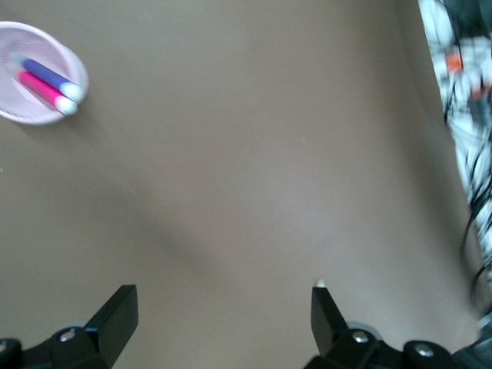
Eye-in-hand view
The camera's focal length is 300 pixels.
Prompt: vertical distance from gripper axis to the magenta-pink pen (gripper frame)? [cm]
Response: Shift 15.7 centimetres up to line up.

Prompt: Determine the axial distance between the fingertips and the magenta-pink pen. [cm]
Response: Around 17.8 centimetres to go.

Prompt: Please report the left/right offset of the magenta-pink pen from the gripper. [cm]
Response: I'd say 22.8 centimetres left.

